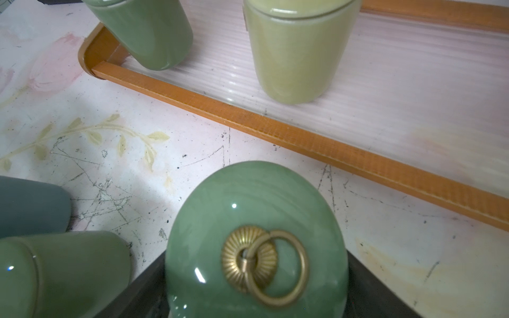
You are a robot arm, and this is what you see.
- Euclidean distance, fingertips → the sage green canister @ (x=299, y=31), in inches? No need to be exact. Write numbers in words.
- five inches
